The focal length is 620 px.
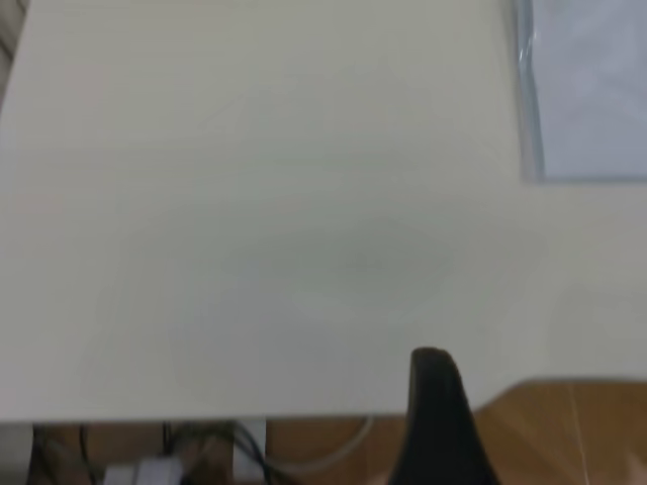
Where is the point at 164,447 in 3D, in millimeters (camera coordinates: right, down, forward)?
(-315, 375, 1183)

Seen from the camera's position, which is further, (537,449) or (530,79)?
(537,449)

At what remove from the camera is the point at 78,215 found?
512 millimetres

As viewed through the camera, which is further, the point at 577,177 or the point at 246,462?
the point at 246,462

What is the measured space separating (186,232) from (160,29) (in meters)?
0.22

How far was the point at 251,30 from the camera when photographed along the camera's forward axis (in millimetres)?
590

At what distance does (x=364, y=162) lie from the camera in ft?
1.74

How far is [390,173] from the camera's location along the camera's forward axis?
525mm

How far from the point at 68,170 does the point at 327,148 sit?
0.724ft

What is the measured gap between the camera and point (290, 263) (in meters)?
0.49

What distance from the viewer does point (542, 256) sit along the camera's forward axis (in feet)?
1.61

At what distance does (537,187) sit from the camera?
518 millimetres

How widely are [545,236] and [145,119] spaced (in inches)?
14.01

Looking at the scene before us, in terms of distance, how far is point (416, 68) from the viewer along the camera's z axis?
0.57 metres

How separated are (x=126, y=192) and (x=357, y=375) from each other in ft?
0.81

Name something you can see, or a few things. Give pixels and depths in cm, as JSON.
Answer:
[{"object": "brown floor", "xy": [576, 435], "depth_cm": 120.1}, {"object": "bag", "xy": [591, 91], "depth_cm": 55.4}]

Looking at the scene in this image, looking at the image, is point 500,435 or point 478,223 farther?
point 500,435

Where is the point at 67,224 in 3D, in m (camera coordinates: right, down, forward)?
(-0.214, -0.020, 0.509)
